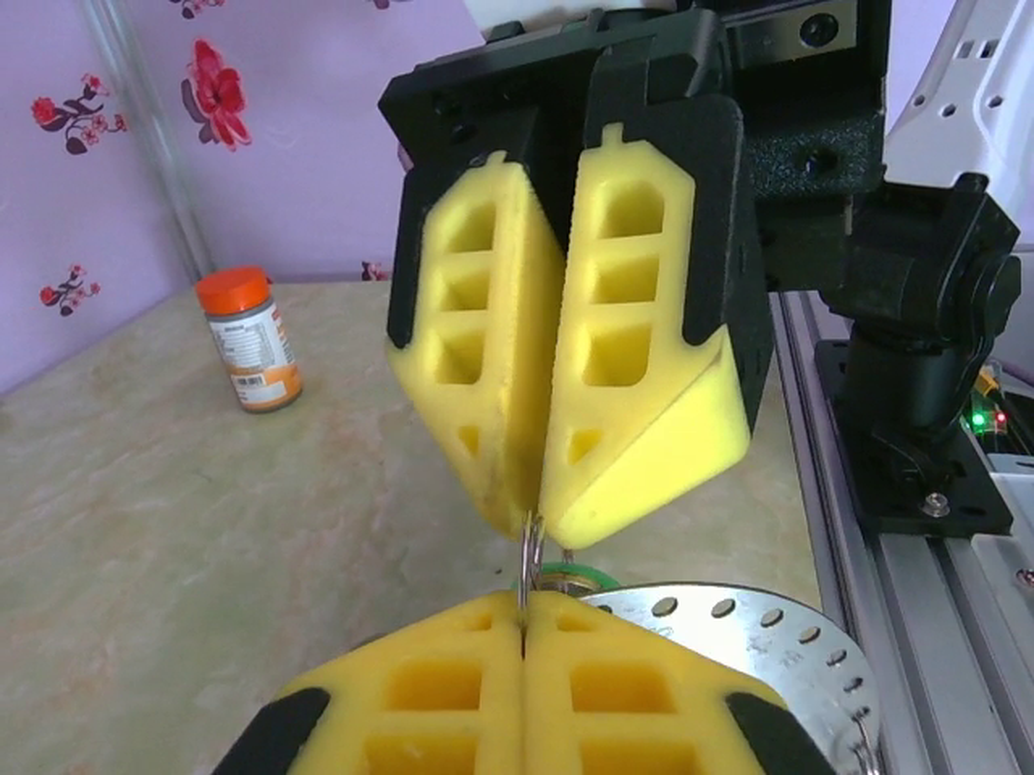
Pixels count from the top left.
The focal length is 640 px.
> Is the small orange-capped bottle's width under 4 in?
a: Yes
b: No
a
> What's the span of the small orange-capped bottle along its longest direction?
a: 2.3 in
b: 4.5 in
b
